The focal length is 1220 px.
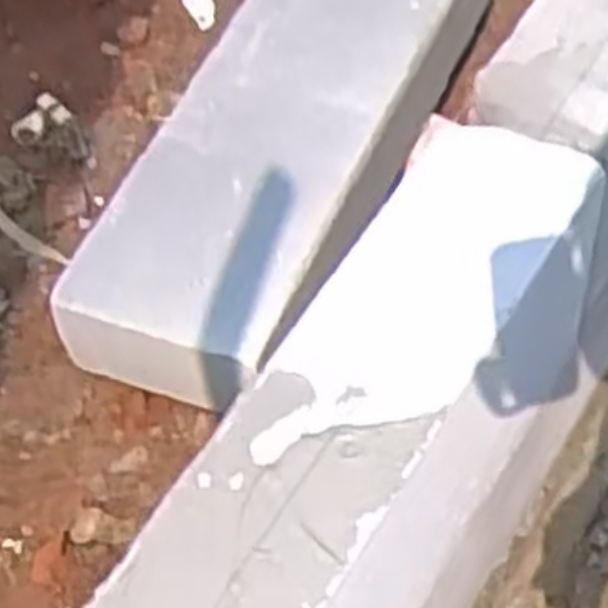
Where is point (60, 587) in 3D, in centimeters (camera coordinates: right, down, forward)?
(-20.1, 23.5, 101.2)

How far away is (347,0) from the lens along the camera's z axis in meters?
1.221

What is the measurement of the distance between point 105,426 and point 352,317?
1.557 feet

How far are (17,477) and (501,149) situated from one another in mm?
562

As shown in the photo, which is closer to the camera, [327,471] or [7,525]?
[327,471]

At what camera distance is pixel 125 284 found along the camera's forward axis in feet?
3.389

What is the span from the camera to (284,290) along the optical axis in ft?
3.397

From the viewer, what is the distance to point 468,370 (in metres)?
0.648

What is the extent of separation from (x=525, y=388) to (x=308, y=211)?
1.226ft

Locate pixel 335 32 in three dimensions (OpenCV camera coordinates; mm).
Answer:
(31, -257, 1192)

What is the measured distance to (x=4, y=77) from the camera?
132.7 cm

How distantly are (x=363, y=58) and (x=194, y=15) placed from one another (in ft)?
0.911

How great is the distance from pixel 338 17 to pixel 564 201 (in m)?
0.561

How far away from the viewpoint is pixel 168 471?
3.538 feet

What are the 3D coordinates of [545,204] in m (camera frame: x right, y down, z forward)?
(0.139, -0.057, 0.702)

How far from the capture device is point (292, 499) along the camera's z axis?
607 millimetres

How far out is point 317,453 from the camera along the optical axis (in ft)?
2.033

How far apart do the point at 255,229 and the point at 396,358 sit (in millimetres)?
447

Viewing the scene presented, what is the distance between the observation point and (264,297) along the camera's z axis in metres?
1.031
